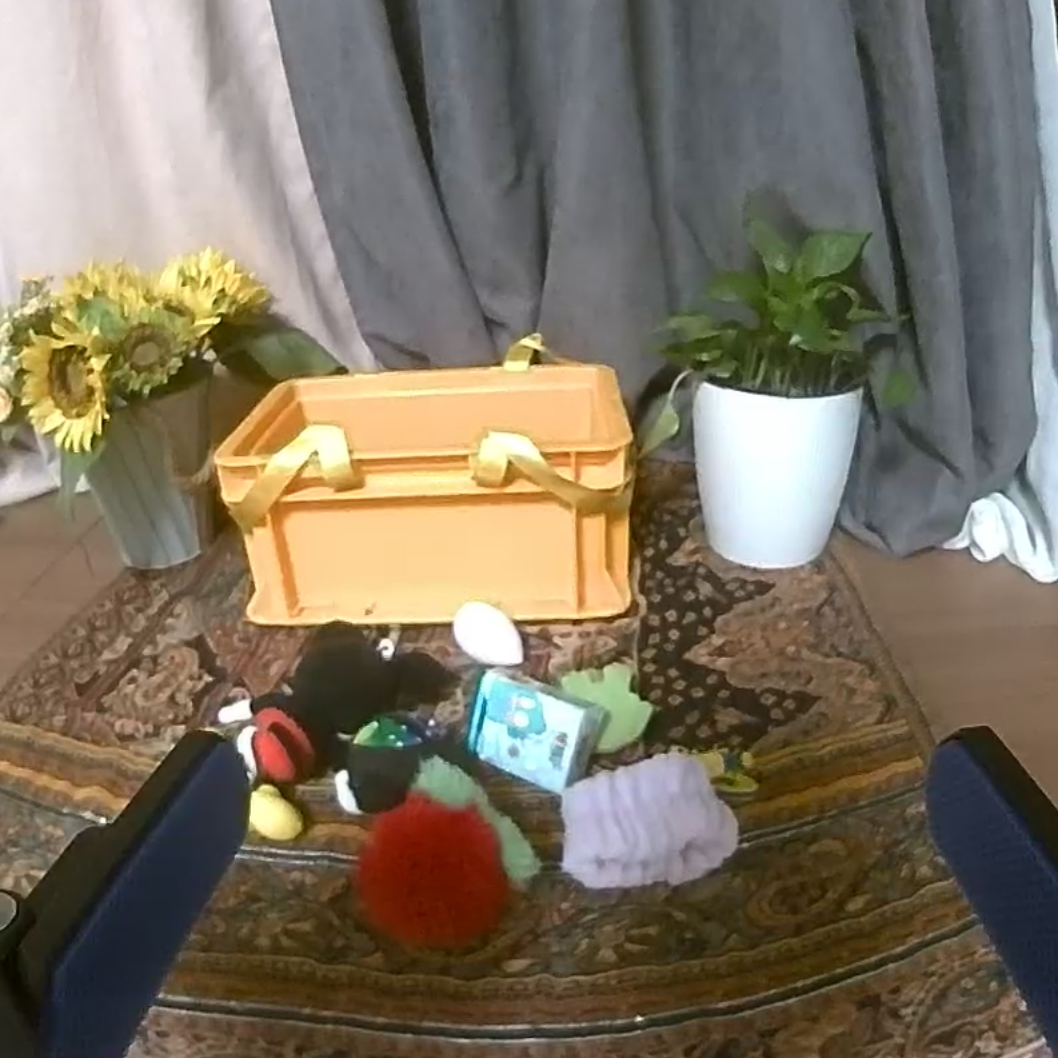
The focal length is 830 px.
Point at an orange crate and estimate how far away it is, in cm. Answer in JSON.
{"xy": [431, 511], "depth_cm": 56.0}
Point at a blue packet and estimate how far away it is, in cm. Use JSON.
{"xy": [531, 727], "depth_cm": 44.1}
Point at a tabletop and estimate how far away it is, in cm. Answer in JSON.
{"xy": [1045, 645], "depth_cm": 55.2}
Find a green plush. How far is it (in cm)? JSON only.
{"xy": [611, 698], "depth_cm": 47.6}
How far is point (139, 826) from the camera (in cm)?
7.8
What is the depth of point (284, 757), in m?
0.419
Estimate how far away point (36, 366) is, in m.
0.523
